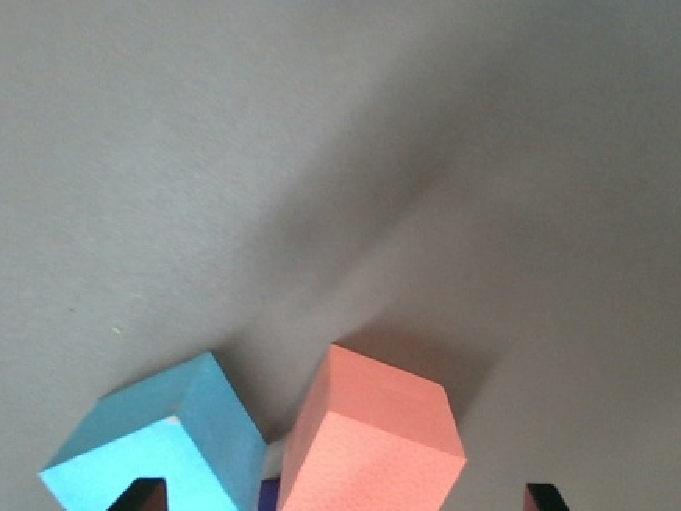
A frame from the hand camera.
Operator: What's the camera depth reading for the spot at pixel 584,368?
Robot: I'd say 288mm.
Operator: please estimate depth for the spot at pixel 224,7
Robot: The depth is 248mm.
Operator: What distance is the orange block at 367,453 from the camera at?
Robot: About 230mm from the camera.
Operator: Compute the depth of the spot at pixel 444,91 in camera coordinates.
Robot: About 255mm from the camera.
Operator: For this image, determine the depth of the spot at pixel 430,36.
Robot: Somewhere near 249mm.
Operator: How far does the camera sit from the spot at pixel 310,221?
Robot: 271mm.
